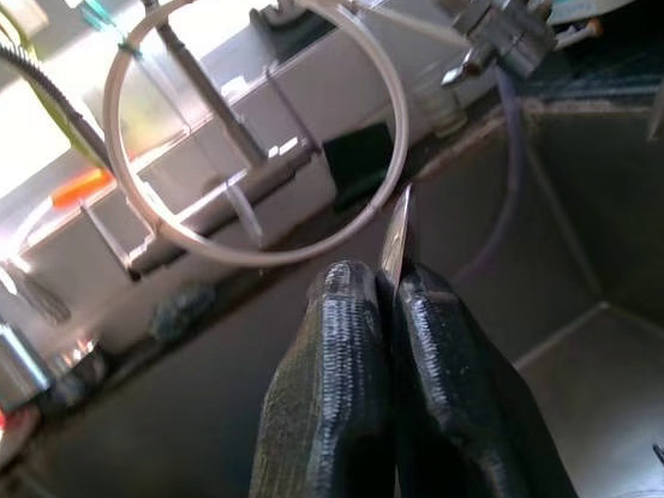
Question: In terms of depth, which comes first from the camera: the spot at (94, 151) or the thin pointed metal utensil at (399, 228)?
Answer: In the depth comparison of the spot at (94, 151) and the thin pointed metal utensil at (399, 228), the closer one is the thin pointed metal utensil at (399, 228).

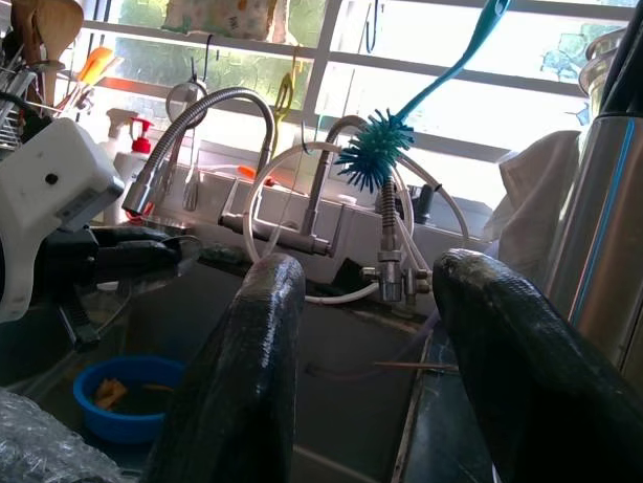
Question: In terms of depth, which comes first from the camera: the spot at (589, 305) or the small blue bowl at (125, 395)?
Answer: In the depth comparison of the spot at (589, 305) and the small blue bowl at (125, 395), the closer one is the spot at (589, 305).

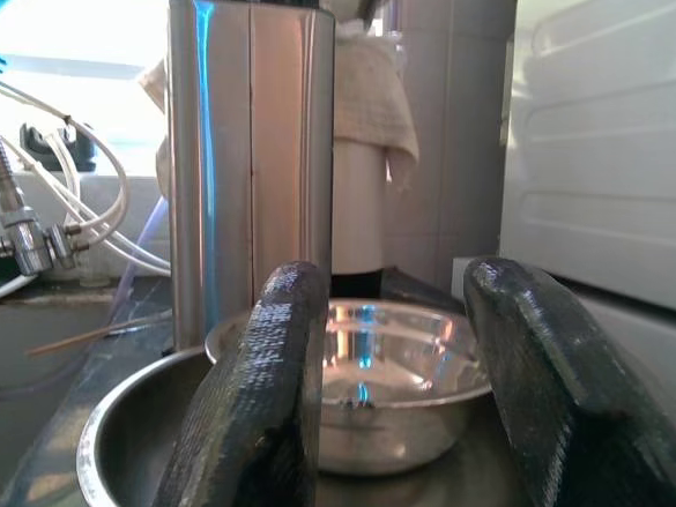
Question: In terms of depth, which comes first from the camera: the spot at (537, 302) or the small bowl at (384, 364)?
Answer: In the depth comparison of the spot at (537, 302) and the small bowl at (384, 364), the closer one is the spot at (537, 302).

